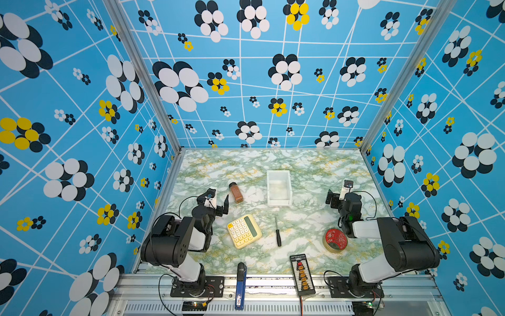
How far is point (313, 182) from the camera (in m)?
1.067
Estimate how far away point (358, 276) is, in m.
0.662
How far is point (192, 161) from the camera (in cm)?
116.5
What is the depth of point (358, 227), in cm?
66.7
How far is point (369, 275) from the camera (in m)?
0.611
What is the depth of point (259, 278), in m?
0.785
